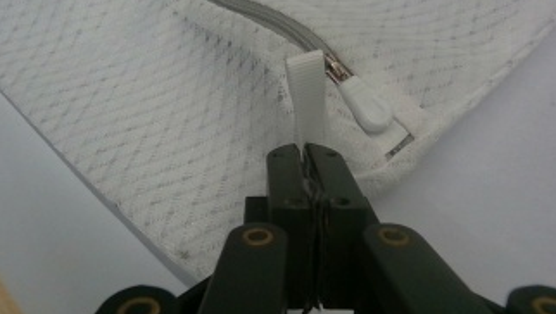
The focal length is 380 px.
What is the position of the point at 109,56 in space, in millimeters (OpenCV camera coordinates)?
(-75, -45, 165)

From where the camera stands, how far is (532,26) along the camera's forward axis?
16.2 cm

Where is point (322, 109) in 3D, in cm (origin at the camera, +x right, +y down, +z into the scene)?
(1.3, -1.4, 11.5)

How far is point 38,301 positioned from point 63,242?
22 mm

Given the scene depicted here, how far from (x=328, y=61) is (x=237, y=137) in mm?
45

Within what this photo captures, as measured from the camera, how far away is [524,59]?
0.158 m

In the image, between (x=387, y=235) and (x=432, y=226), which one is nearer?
(x=387, y=235)

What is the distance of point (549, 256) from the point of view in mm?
133

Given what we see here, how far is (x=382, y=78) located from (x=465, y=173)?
4.8cm

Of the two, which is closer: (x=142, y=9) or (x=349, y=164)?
(x=349, y=164)

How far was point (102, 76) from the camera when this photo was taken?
162 millimetres

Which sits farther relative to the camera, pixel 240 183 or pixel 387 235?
pixel 240 183

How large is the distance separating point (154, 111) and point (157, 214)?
0.156ft

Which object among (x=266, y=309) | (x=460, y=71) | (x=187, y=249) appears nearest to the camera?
(x=266, y=309)

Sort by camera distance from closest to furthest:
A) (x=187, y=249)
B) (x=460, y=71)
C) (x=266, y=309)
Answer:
(x=266, y=309) < (x=187, y=249) < (x=460, y=71)

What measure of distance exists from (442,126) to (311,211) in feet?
0.289

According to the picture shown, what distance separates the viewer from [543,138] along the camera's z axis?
0.147m

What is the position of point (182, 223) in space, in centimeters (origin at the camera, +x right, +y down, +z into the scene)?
(-3.1, 2.2, 12.2)

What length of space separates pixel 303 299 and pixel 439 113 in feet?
0.327

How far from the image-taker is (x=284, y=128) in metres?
0.135

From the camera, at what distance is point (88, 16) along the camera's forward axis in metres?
0.174

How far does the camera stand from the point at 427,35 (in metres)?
0.163

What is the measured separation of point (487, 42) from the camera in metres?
0.161
